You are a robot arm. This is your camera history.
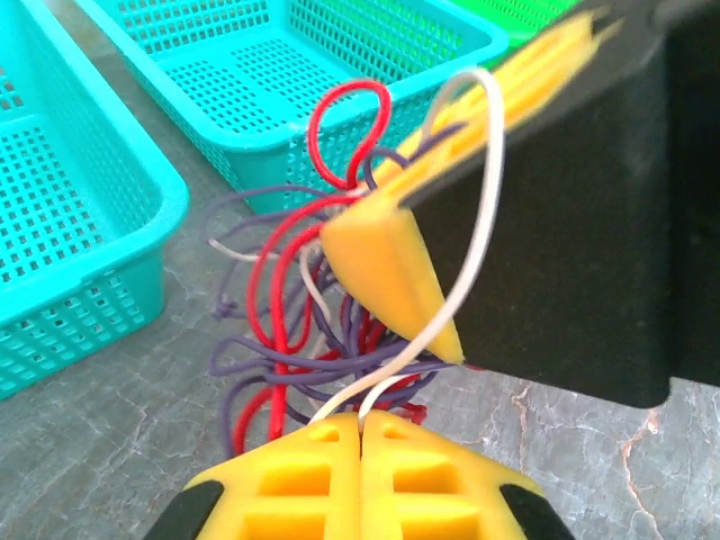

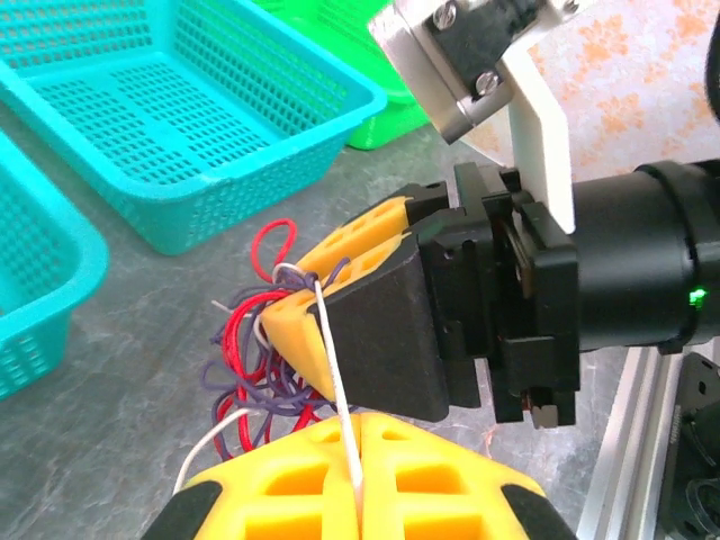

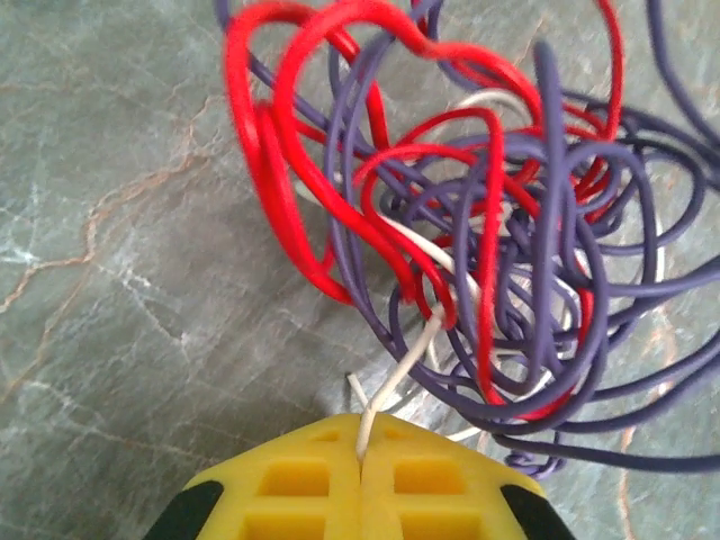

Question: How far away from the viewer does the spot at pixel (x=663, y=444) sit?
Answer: 151 mm

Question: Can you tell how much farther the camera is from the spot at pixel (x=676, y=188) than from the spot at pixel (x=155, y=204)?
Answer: 89 mm

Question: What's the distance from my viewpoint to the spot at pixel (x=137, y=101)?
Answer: 89 mm

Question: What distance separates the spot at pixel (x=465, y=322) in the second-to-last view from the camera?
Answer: 132 mm

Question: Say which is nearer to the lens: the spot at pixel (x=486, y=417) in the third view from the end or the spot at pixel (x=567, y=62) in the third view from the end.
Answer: the spot at pixel (x=567, y=62) in the third view from the end

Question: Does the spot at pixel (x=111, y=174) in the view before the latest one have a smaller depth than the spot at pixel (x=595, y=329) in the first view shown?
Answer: no

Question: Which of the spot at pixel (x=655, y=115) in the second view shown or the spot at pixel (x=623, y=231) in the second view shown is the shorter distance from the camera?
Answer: the spot at pixel (x=623, y=231) in the second view shown

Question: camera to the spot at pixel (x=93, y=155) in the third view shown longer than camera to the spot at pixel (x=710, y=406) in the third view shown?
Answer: no

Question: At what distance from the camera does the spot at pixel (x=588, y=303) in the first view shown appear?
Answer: 67 mm

